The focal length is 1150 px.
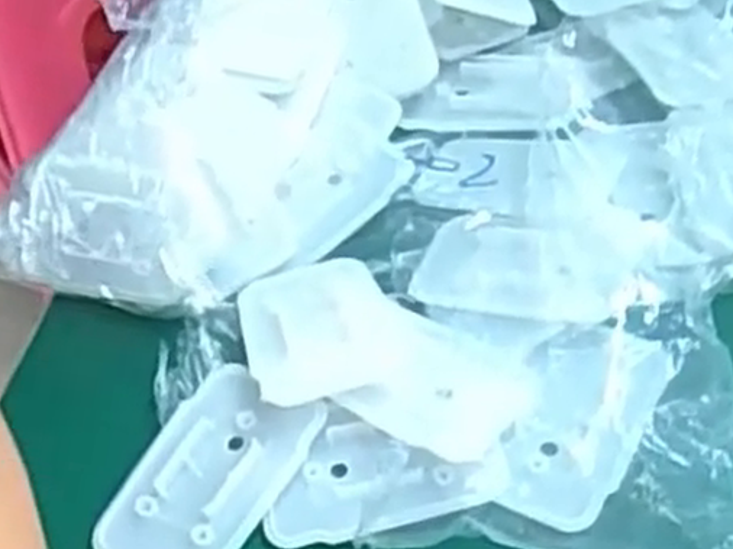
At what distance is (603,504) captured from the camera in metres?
0.31

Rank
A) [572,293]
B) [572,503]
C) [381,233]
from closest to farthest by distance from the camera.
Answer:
1. [572,503]
2. [572,293]
3. [381,233]

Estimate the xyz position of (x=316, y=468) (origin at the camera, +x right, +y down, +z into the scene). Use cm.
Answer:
(-1.4, 5.6, 32.7)

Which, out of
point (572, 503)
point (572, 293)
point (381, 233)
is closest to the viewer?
point (572, 503)

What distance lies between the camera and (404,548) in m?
0.31

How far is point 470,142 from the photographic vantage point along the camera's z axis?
412 mm

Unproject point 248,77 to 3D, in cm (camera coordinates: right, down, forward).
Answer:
(-4.1, -6.9, 40.9)

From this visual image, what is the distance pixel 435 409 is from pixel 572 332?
0.05 m

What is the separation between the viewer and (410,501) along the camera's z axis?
0.32 m

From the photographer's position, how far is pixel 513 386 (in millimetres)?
331

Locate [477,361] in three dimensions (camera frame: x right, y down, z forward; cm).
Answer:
(3.3, 2.6, 33.6)

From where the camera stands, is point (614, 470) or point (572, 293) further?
point (572, 293)

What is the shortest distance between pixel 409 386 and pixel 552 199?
88 millimetres

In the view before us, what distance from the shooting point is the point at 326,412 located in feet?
1.08

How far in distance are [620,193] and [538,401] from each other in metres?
0.08

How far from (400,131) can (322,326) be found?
100 mm

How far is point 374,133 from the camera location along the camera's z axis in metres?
0.40

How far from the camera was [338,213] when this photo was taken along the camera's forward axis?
39.0 centimetres

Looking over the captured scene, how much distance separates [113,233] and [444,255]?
10.8cm

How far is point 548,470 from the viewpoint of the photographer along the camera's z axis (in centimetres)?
31.9

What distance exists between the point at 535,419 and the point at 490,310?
0.04m

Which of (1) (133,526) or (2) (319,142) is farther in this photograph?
(2) (319,142)
